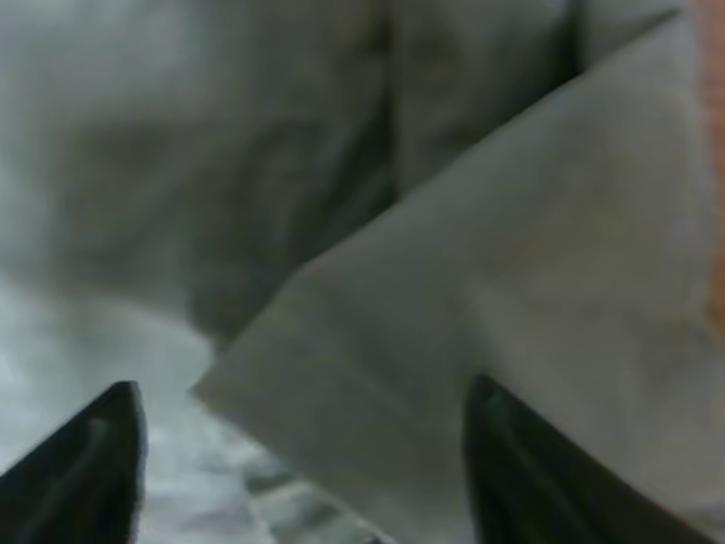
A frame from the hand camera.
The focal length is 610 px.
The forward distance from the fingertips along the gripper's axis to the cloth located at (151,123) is 0.055 metres.
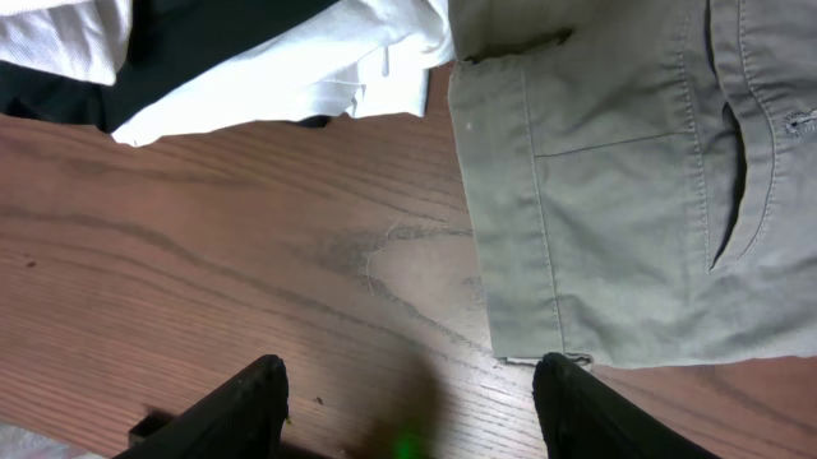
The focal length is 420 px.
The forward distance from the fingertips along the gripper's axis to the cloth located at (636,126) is 0.137 metres.
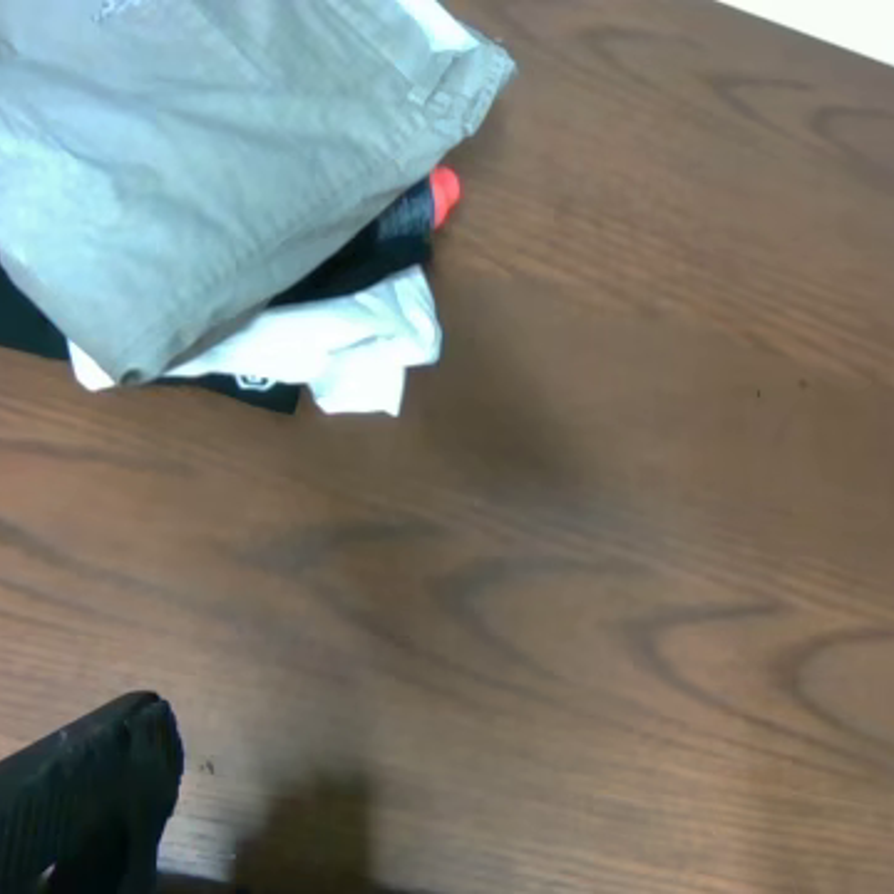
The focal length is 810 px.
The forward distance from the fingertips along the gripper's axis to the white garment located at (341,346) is 0.350 metres.
